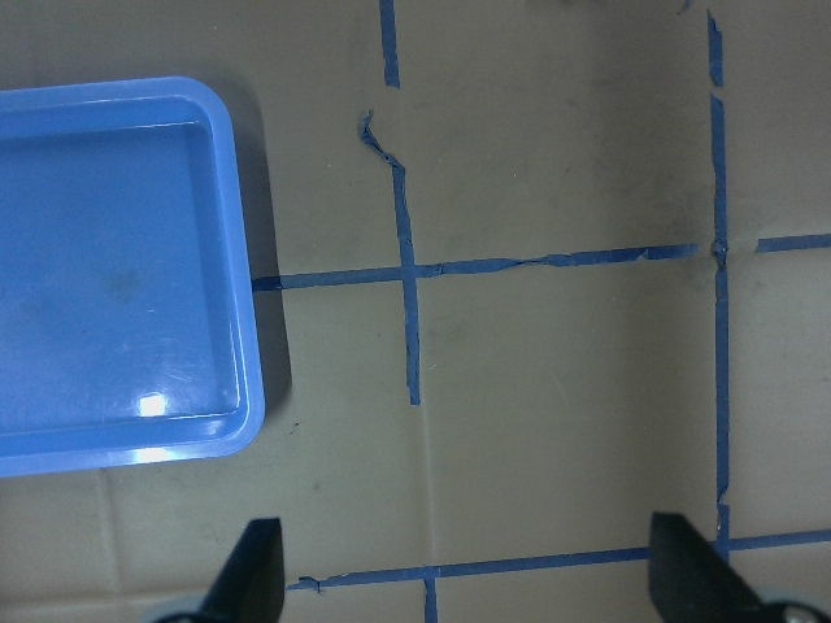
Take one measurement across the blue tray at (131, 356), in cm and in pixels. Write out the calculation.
Real span ~ 25.9 cm
Edge pixels: (99, 83), (134, 463)
Span in the image = sqrt((134 - 99)**2 + (463 - 83)**2) = 382 px
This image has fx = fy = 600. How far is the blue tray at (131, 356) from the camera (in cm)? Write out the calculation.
Distance = focal length * real span / span in the image = 600 * 25.9 / 382 = 40.7 cm
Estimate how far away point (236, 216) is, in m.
0.412
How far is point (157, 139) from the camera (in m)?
0.429
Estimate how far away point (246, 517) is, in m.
0.467
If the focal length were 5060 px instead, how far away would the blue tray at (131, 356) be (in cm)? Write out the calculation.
Distance = focal length * real span / span in the image = 5060 * 25.9 / 382 = 343.1 cm
